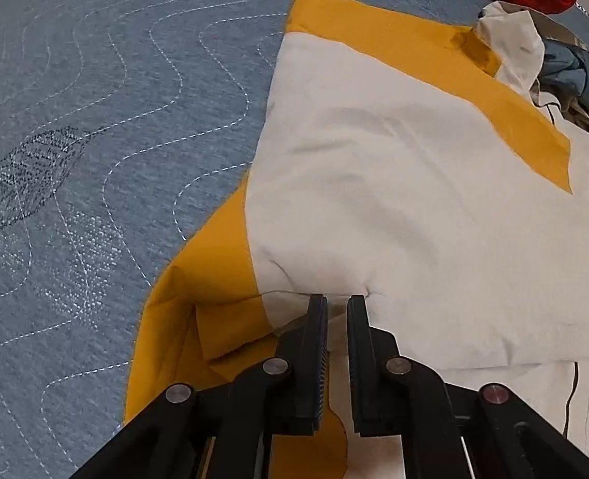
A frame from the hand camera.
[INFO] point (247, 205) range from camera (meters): 0.16
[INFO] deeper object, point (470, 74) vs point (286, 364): point (470, 74)
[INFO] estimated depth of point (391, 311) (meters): 0.15
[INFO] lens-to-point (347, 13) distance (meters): 0.22
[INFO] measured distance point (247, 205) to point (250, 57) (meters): 0.15
